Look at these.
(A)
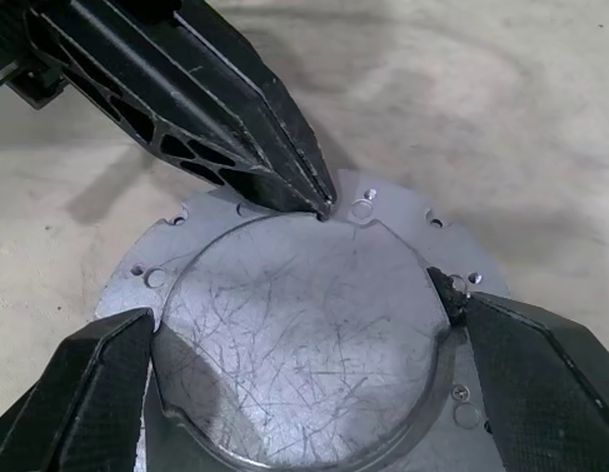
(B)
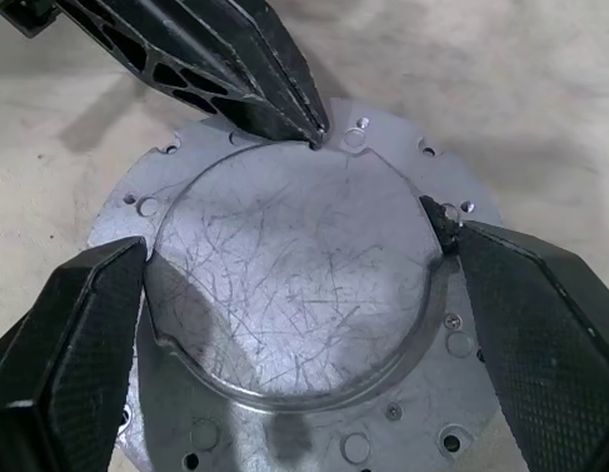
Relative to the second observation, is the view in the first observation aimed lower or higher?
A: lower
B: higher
B: higher
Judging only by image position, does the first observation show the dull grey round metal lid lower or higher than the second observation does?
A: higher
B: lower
B: lower
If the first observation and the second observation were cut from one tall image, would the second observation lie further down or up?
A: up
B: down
B: down
